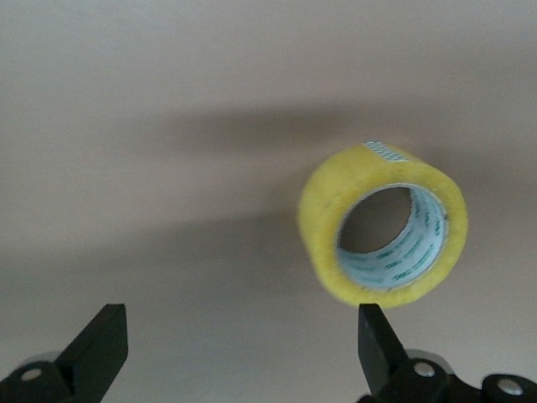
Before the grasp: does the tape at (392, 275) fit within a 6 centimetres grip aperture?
No.
